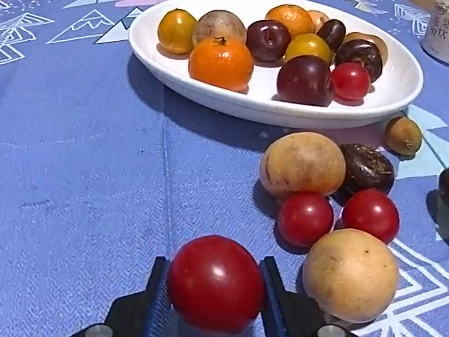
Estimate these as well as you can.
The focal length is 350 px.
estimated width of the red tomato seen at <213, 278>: 30 millimetres
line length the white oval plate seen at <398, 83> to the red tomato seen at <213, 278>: 259 millimetres
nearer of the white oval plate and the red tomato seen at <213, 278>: the red tomato
